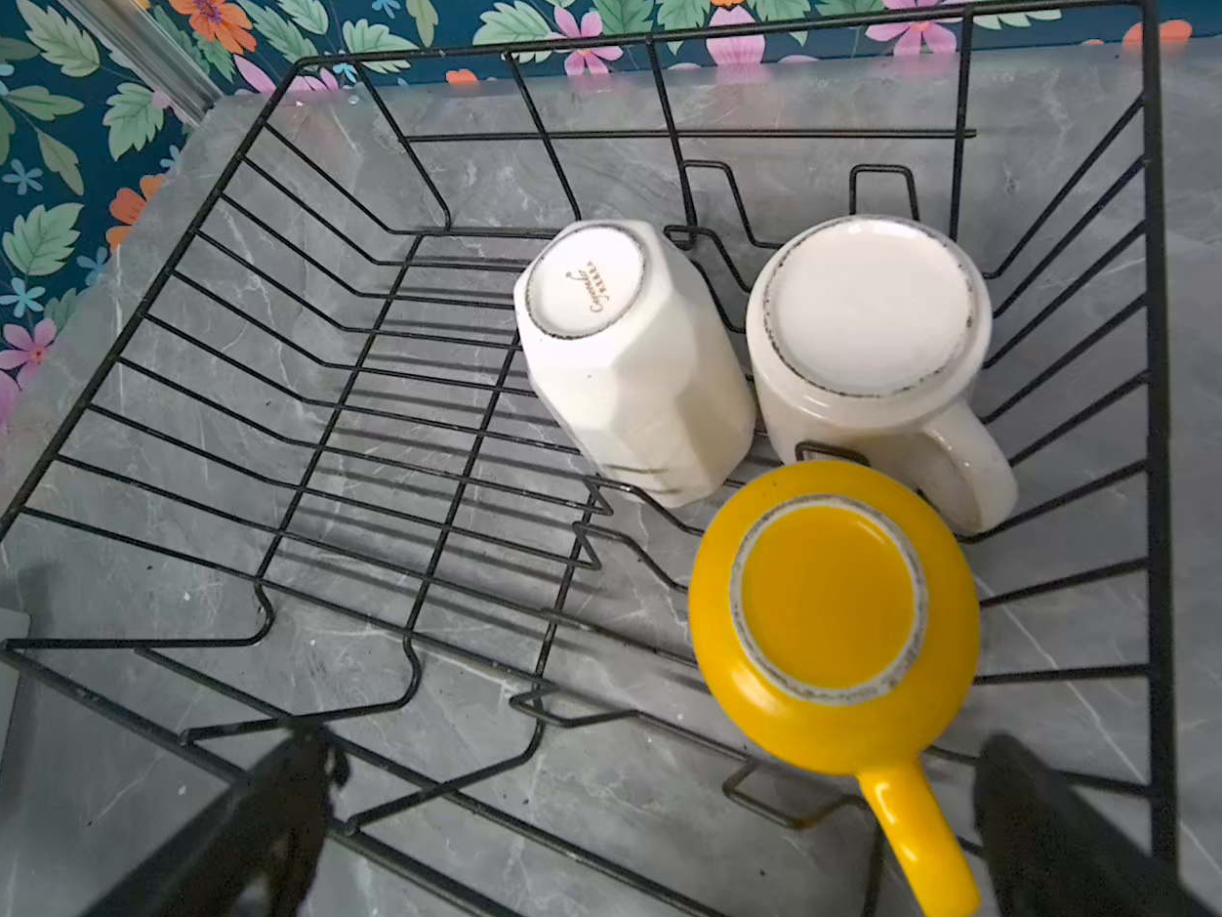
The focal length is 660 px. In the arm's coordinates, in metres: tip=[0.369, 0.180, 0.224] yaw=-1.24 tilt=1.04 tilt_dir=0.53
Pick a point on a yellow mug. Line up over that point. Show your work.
Yellow mug: pixel (834, 619)
Going straight down, the gripper lands at: (802, 796)
Error right in the image ≈ 0.027 m
Error up in the image ≈ 0.036 m
Image right, in the arm's axes = (cos(yaw), sin(yaw)) = (cos(-1.24), sin(-1.24)) = (0.325, -0.946)
Image up, in the arm's axes = (-sin(yaw), cos(yaw)) = (0.946, 0.325)
Move = error right * image right + error up * image up = 0.027 * (0.325, -0.946) + 0.036 * (0.946, 0.325) = (0.043, -0.014) m
Target = tip + move = (0.369, 0.180) + (0.043, -0.014) = (0.412, 0.166) m
Distance to move = sqrt(0.043^2 + (-0.014)^2) = 0.045 m
Lined up before moving (within 0.02 m)? 0.045 >= 0.02, so no
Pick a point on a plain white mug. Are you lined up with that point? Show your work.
Plain white mug: pixel (868, 323)
Going straight down, the gripper lands at: (802, 796)
Error right in the image ≈ 0.052 m
Error up in the image ≈ 0.129 m
Image right, in the arm's axes = (cos(yaw), sin(yaw)) = (cos(-1.24), sin(-1.24)) = (0.325, -0.946)
Image up, in the arm's axes = (-sin(yaw), cos(yaw)) = (0.946, 0.325)
Move = error right * image right + error up * image up = 0.052 * (0.325, -0.946) + 0.129 * (0.946, 0.325) = (0.139, -0.007) m
Target = tip + move = (0.369, 0.180) + (0.139, -0.007) = (0.508, 0.173) m
Distance to move = sqrt(0.139^2 + (-0.007)^2) = 0.139 m
Lined up (within 0.02 m)? 0.139 >= 0.02, so no
